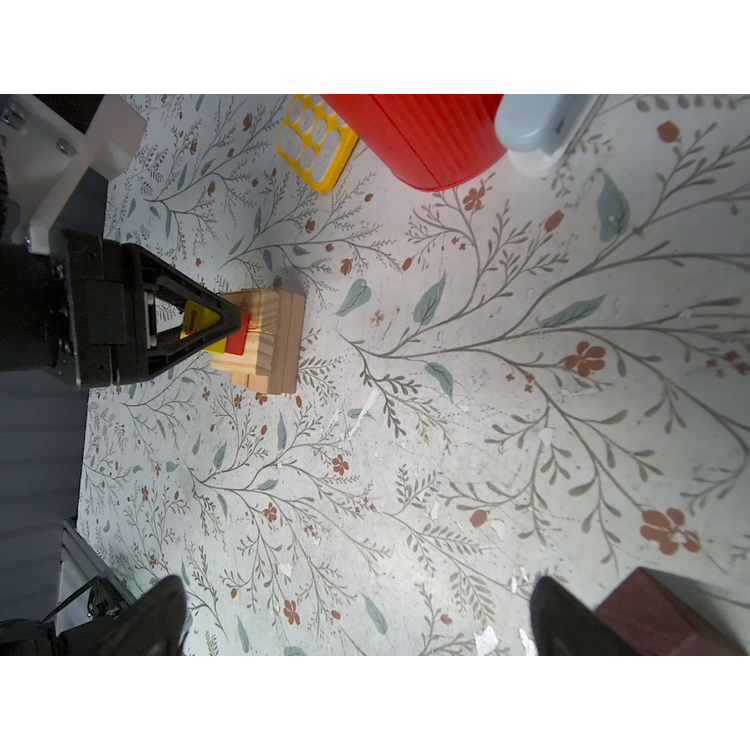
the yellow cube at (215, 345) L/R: Left
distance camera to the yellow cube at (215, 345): 24 centimetres
